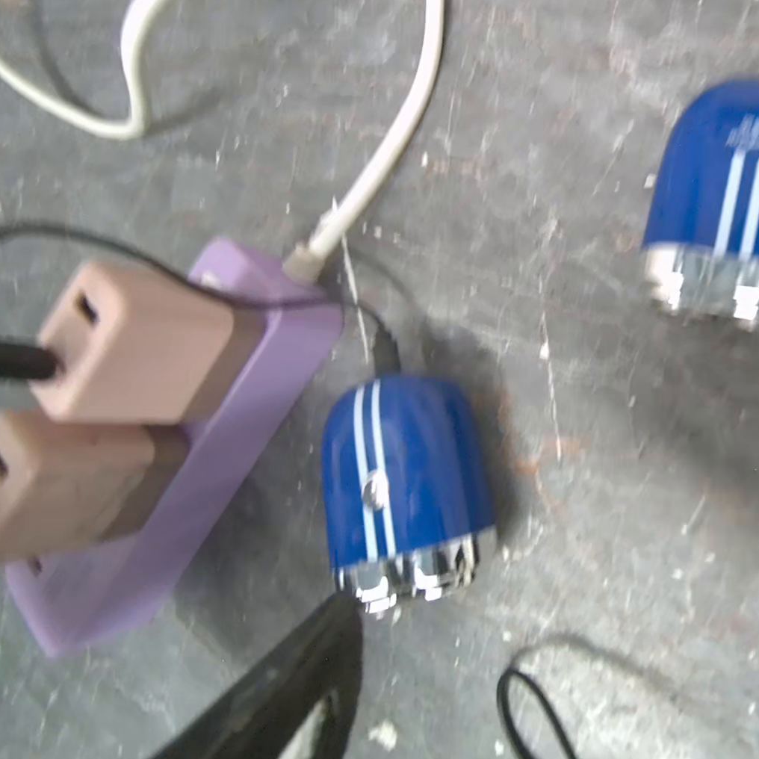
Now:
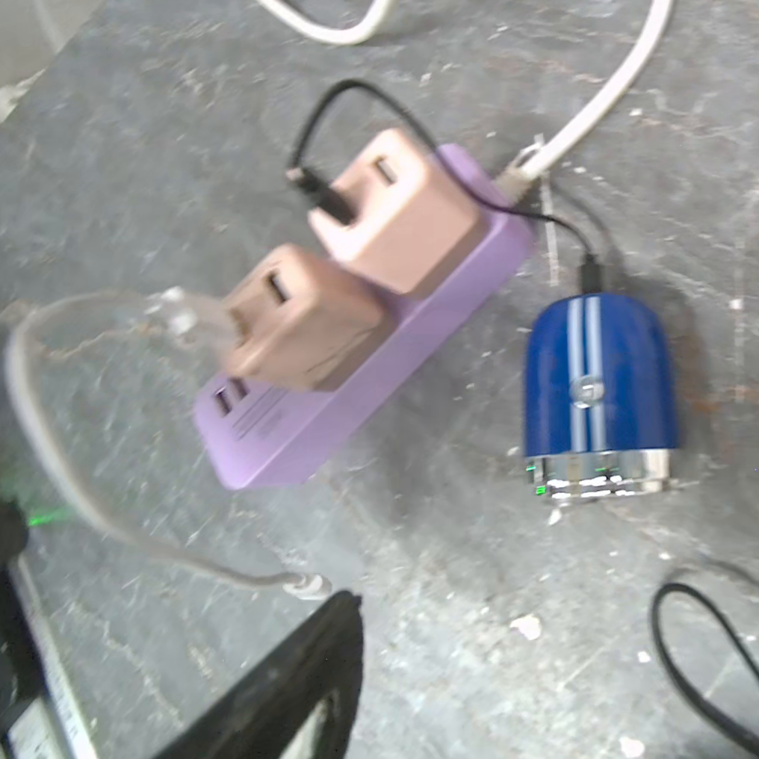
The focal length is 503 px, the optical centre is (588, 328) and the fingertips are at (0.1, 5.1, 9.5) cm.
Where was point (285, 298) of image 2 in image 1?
[6, 473]
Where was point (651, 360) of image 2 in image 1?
[448, 438]
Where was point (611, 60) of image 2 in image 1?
[392, 109]
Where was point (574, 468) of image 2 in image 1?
[376, 575]
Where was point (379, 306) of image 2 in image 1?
[149, 442]
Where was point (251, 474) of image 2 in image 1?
[68, 637]
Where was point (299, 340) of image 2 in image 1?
[38, 511]
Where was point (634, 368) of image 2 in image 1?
[430, 452]
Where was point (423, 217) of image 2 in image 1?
[151, 347]
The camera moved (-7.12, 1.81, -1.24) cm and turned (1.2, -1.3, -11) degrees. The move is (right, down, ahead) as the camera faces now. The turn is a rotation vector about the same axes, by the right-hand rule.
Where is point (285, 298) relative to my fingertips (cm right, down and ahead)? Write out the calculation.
Same point in image 1: (6, 473)
Lens distortion: small
Without the rotation = (6, 473) rotated by (-1.2, 1.3, 11) degrees = (12, 370)
Disparity in x = 12 - 285 = -273 px
Pixels from centre = 12 - 588 = -576 px
Depth = (focal length * move right - pixels from centre * move ahead) / disparity = (503 * (-7.12) - (-576) * (-1.24)) / (-273) = (-3581.36 - 714.24) / (-273) = -4295.6 / (-273) = 15.7 cm
Right of the camera = (x - centre x) * depth / focal length = (285 - 588) * 15.7 / 503 = -9.5 cm
Down from the camera = (y - centre y) * depth / focal length = (298 - 328) * 15.7 / 503 = -0.9 cm
From the fingertips = (right, down, depth) - fingertips = (-9.5, -0.9, 15.7) - (0.1, 5.1, 9.5) = (-9.6, -6.0, 6.2) cm
Would closing now pinch that exact spot? no
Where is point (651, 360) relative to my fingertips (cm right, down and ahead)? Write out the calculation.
Same point in image 1: (448, 438)
Lens distortion: small
Without the rotation = (448, 438) rotated by (-1.2, 1.3, 11) degrees = (440, 421)
Disparity in x = 440 - 651 = -211 px
Pixels from centre = 440 - 588 = -148 px
Depth = (focal length * move right - pixels from centre * move ahead) / disparity = (503 * (-7.12) - (-148) * (-1.24)) / (-211) = (-3581.36 - 183.52) / (-211) = -3764.88 / (-211) = 17.8 cm
Right of the camera = (x - centre x) * depth / focal length = (651 - 588) * 17.8 / 503 = 2.2 cm
Down from the camera = (y - centre y) * depth / focal length = (360 - 328) * 17.8 / 503 = 1.1 cm
From the fingertips = (right, down, depth) - fingertips = (2.2, 1.1, 17.8) - (0.1, 5.1, 9.5) = (2.1, -4.0, 8.3) cm
Would closing now pinch that exact spot? no
